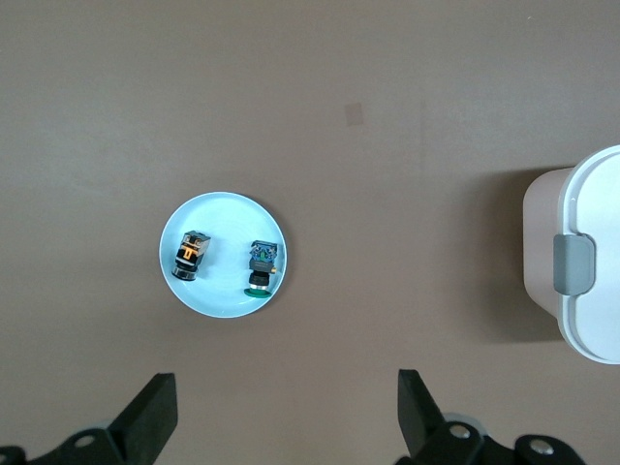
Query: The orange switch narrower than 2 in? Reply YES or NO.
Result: YES.
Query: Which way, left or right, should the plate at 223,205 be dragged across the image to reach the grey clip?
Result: Right.
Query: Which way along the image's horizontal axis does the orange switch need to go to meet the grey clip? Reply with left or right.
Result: Right.
